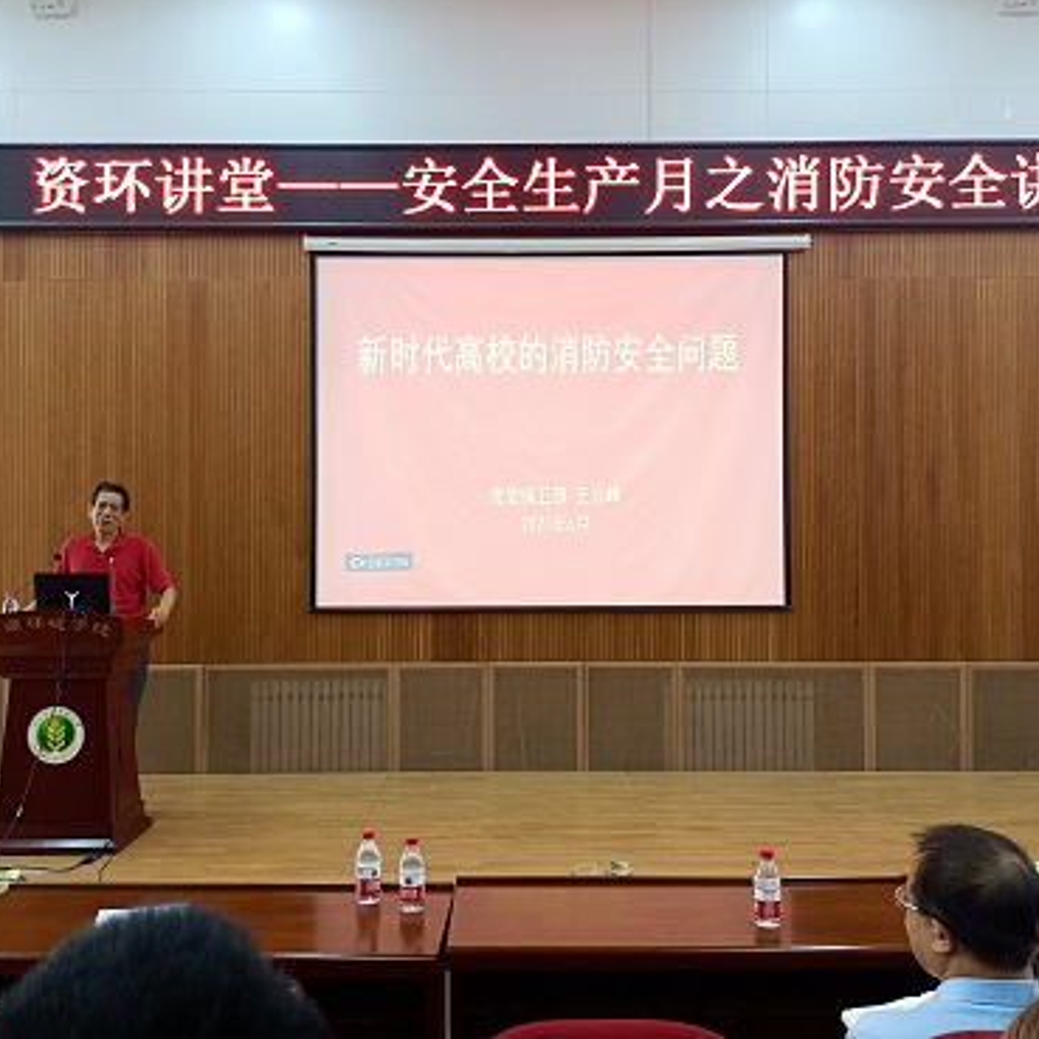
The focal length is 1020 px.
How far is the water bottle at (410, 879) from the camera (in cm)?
263.7
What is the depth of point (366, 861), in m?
2.66
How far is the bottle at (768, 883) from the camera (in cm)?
248.2
